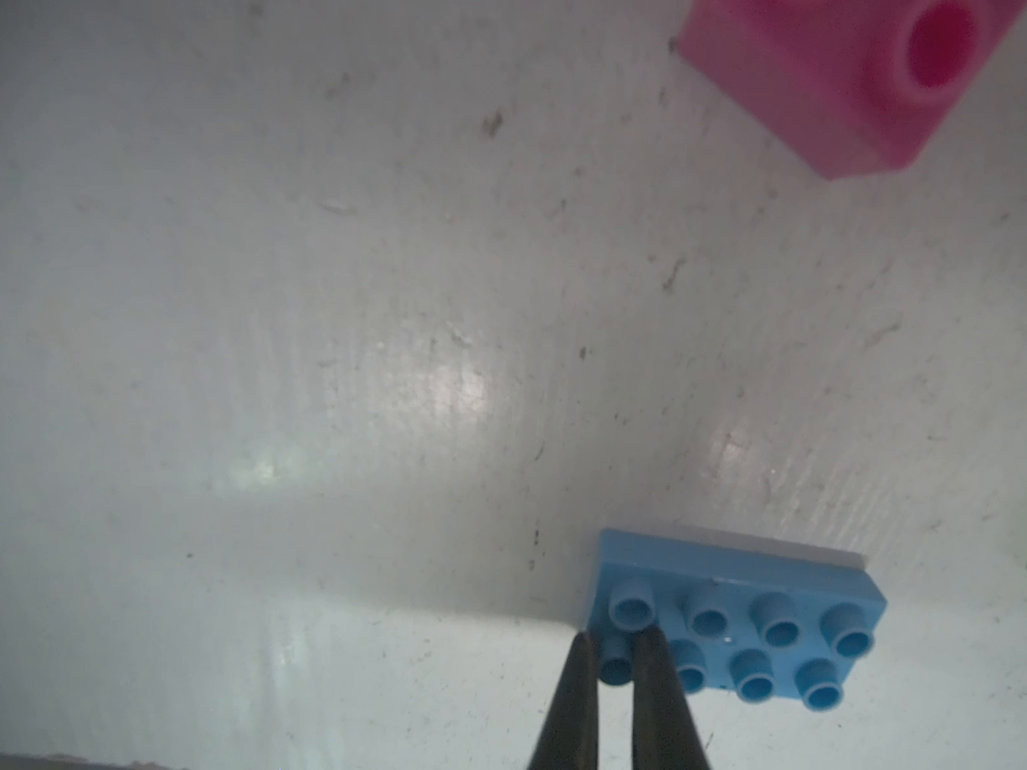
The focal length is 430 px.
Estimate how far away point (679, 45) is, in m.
0.06
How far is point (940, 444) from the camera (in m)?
0.09
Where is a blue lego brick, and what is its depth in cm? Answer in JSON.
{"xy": [765, 621], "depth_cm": 8.5}
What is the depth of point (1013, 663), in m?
0.11
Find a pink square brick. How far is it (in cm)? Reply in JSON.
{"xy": [851, 76], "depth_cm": 5.2}
